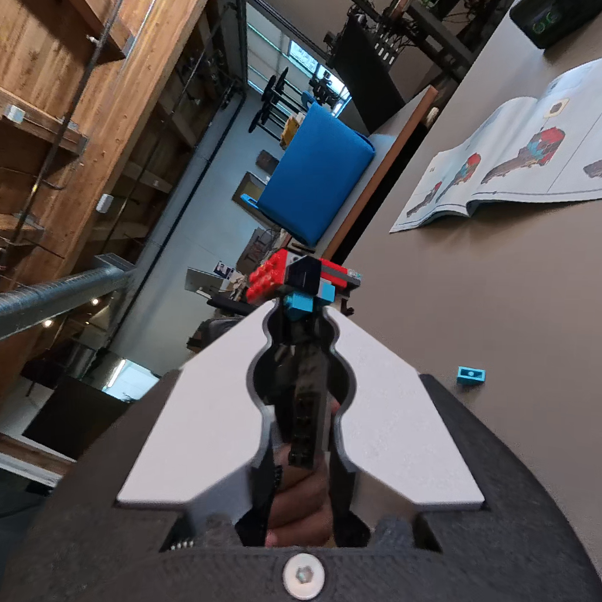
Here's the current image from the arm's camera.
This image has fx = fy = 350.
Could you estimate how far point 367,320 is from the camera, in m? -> Roughly 0.440 m.
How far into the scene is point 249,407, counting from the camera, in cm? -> I'd say 8.1 cm.
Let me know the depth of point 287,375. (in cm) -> About 22.0 cm.
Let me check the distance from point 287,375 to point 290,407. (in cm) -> 3.0 cm or so.
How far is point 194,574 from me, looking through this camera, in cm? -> Point 194,574 sits about 4.7 cm away.
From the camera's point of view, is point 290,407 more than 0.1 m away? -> yes
